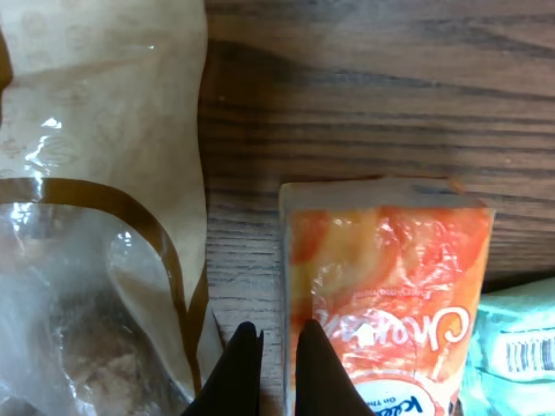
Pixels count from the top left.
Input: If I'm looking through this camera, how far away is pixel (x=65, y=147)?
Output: 82 mm
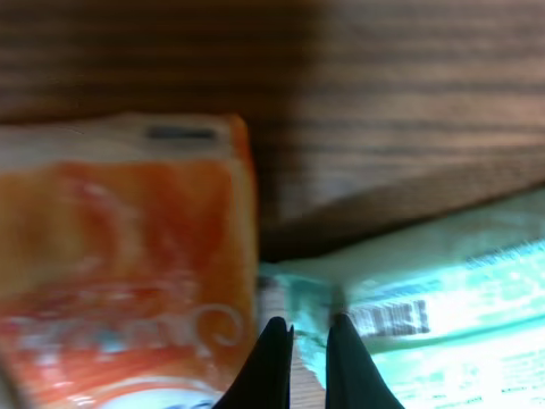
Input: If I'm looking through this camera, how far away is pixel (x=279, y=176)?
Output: 87 mm
